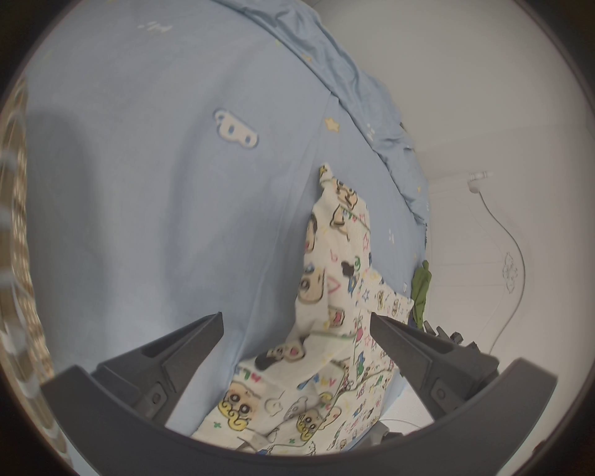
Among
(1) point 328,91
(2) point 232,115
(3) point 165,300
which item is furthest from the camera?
(1) point 328,91

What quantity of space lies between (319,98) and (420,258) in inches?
31.67

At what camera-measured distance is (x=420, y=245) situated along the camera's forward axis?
0.711m

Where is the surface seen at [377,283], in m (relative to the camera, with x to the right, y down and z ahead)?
(0.145, 0.082, 0.267)

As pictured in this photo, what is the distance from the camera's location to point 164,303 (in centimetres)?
8.4

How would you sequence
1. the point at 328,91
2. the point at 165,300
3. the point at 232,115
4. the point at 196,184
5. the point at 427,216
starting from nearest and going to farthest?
the point at 165,300
the point at 196,184
the point at 232,115
the point at 328,91
the point at 427,216

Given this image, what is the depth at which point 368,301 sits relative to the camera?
26.4cm

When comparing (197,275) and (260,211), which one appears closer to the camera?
(197,275)

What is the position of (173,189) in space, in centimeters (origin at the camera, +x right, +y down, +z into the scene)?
(-8.9, -3.5, 9.6)

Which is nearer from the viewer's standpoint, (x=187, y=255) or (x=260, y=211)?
(x=187, y=255)

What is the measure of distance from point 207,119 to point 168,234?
0.108 m

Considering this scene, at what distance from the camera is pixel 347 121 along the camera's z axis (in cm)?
29.7

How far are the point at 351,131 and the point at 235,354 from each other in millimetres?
414

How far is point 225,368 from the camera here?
0.334 feet

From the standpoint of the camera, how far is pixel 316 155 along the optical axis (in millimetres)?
207

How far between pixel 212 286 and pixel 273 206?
0.090m

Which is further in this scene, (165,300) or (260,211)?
(260,211)

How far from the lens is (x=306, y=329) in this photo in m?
0.124

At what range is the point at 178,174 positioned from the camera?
98 mm

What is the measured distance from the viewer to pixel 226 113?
126 mm

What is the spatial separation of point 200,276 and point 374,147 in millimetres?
469

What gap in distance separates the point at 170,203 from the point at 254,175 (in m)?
0.078

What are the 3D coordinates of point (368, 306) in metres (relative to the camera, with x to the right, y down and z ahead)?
(0.126, 0.123, 0.260)
